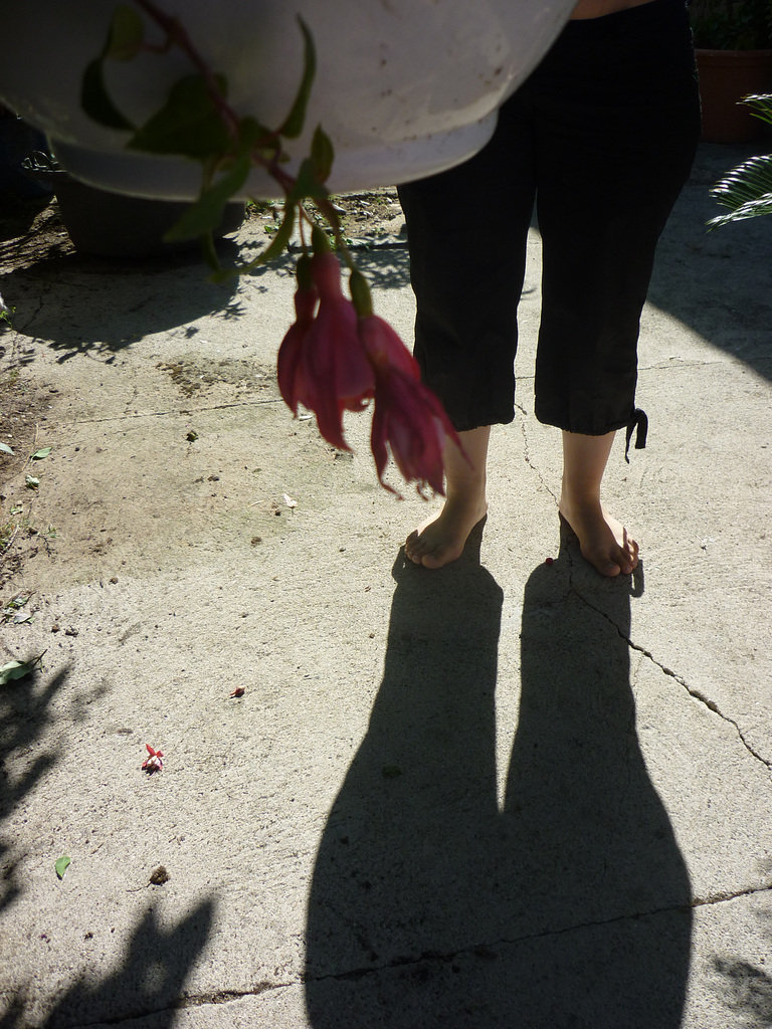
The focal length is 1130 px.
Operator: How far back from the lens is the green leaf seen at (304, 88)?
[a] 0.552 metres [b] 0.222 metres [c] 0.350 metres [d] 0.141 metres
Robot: [c]
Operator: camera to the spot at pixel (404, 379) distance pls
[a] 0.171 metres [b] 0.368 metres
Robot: [b]
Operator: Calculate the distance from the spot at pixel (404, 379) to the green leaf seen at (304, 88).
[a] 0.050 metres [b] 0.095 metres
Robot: [b]
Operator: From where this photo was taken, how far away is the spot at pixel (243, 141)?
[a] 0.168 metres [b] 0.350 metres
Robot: [b]
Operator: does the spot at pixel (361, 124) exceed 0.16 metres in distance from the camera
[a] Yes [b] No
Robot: [a]
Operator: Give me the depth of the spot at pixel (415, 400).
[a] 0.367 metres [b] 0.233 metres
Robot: [a]
